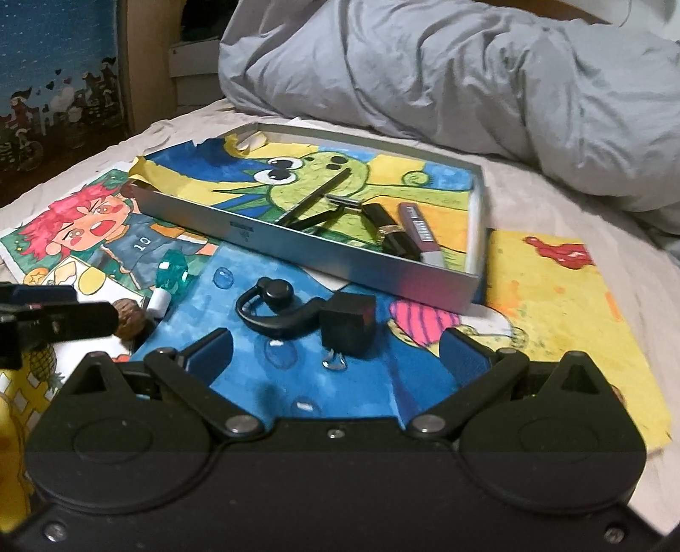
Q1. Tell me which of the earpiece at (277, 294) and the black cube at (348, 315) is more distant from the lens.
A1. earpiece

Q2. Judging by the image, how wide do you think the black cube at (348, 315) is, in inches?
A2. 1.3

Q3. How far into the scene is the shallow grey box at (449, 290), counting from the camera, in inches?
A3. 8.1

